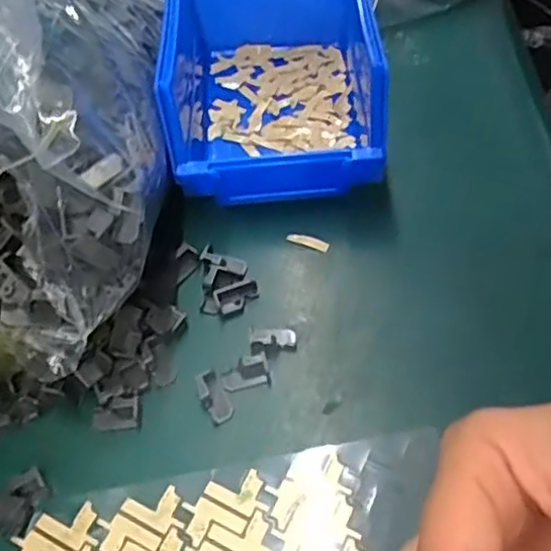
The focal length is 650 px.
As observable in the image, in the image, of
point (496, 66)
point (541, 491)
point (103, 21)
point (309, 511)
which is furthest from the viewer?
point (496, 66)

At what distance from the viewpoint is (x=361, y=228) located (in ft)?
1.096

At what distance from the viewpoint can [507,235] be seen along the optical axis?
1.078ft

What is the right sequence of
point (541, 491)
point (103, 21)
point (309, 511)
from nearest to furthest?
point (541, 491), point (309, 511), point (103, 21)

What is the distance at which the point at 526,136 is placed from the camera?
0.352m

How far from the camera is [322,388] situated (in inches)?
11.32

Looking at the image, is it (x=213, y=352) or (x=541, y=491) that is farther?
(x=213, y=352)

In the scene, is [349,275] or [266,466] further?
[349,275]

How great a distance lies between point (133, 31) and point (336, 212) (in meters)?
0.134

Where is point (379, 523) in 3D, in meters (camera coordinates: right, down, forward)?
(0.040, 0.095, 0.254)

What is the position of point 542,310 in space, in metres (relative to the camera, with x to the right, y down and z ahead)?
(0.125, 0.017, 0.300)

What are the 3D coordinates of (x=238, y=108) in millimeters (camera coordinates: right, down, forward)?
(-22, -97, 378)

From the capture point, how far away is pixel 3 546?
0.265 meters

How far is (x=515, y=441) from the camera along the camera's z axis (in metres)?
0.168

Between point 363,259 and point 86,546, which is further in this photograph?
point 363,259

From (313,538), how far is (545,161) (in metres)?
0.222

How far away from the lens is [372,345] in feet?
0.974

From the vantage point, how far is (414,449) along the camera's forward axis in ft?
0.880

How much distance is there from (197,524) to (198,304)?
9.8cm

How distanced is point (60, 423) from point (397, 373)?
14.8 centimetres

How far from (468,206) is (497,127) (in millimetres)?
57

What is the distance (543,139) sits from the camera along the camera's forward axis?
0.343 metres

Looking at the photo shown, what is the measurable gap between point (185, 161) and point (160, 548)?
0.552 feet
